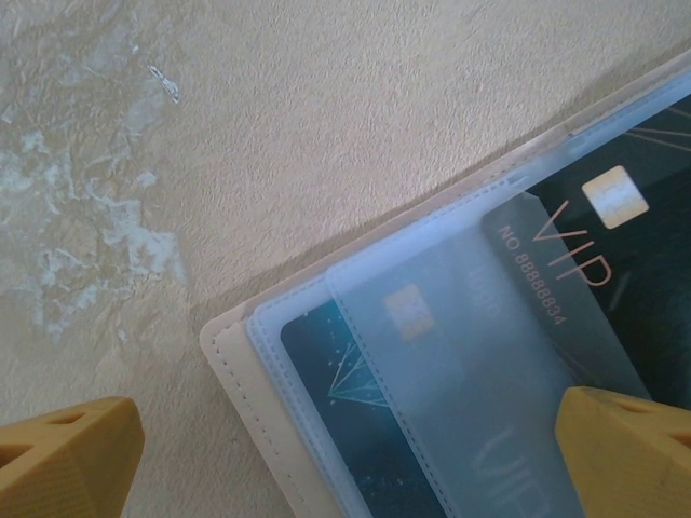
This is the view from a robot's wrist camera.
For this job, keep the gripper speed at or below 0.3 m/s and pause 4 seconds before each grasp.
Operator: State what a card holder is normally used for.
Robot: Storing and carrying cards
Operator: The dark credit card located at (610, 254) — how far ahead of the fingertips along the approach axis, in cm?
Robot: 1.1
Operator: Is my end effector aligned on the dark credit card located at (610, 254) inside 3 cm? Answer yes or no.
Robot: No.
Operator: Alignment to the teal credit card located at (362, 405), two components please: lateral and vertical. In cm, please. Count right and down as positive.
Robot: +0.4, -0.2
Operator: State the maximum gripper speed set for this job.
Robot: The maximum gripper speed is 0.3 m/s.
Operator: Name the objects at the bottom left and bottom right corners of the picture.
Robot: Yellow gripper fingers
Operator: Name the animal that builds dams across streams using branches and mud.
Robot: The beaver
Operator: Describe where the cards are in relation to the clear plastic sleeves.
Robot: The cards are tucked inside the clear plastic sleeves.
